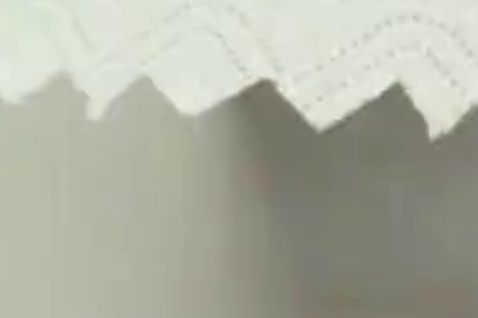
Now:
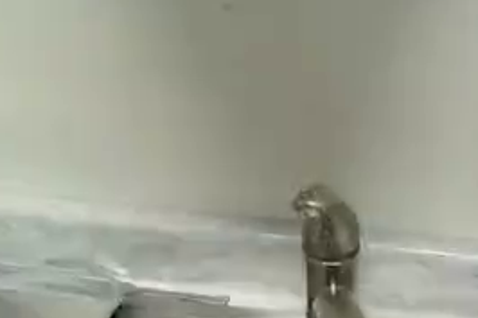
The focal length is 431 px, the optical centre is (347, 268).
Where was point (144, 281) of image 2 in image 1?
out of view
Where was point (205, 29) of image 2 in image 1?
[329, 314]
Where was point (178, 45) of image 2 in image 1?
out of view
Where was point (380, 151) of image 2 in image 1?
out of view
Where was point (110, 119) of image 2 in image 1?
out of view
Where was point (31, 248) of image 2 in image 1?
out of view
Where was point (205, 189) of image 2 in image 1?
out of view
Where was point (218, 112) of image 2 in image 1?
out of view
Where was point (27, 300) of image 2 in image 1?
out of view
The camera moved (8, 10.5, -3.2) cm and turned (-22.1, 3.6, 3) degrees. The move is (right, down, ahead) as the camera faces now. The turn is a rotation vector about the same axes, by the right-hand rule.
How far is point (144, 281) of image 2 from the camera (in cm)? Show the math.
In image 1: out of view, so can't triangulate
Estimated depth ≈ 53.1 cm
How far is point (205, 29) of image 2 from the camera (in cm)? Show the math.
In image 1: (329, 314)
Lens distortion: small
With the camera's turn undone = (329, 314) rotated by (22.1, -3.6, -3) degrees = (298, 146)
Disparity in y = 146 - 29 = 117 px
Pixels from centre = 146 - 268 = -122 px
Depth = (focal length * move down - pixels from centre * move ahead) / disparity = (431 * 10.5 - (-122) * (-3.2)) / 117 = (4525.5 - 390.4) / 117 = 4135.1 / 117 = 35.3 cm
